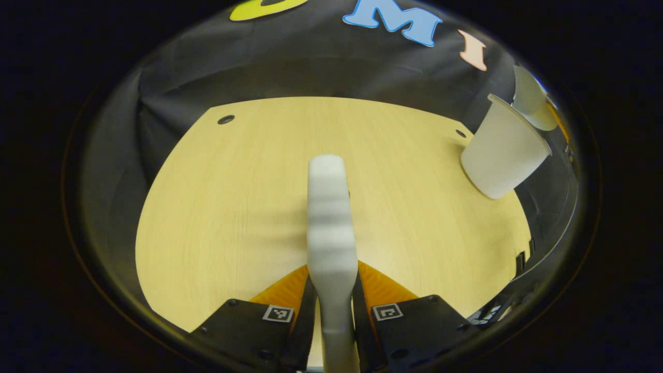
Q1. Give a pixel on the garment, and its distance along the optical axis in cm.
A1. garment not found

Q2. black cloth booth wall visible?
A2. yep

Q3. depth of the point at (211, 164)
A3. 29.0 centimetres

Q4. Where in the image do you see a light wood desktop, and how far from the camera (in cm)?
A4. (233, 207), 23.9 centimetres

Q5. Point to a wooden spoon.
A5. wooden spoon not found

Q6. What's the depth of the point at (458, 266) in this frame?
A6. 19.7 centimetres

